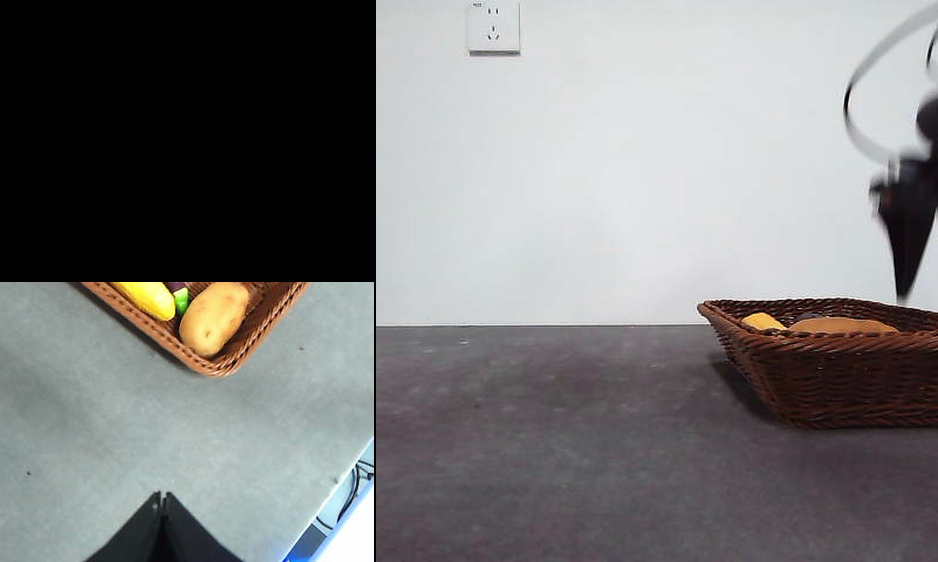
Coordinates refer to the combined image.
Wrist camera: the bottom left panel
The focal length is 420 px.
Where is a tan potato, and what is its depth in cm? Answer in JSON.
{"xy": [212, 318], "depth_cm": 45.8}
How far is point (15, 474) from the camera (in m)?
0.44
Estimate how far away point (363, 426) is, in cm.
48.9
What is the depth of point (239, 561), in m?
0.09
